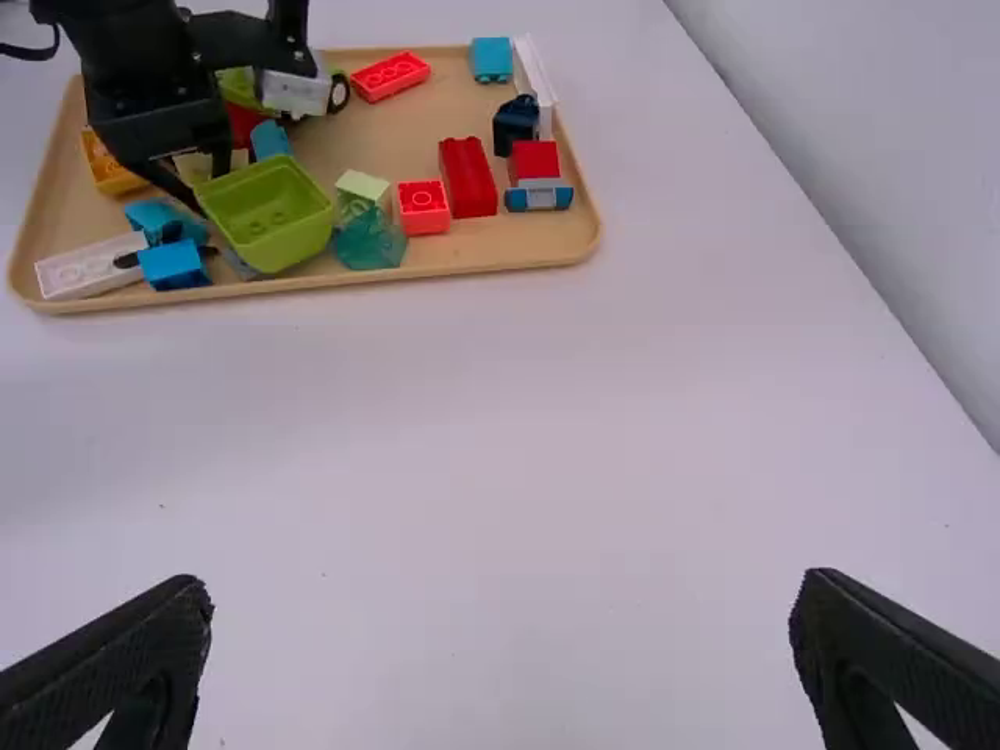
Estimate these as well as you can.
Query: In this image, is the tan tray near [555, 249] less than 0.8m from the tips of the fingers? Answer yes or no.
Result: Yes
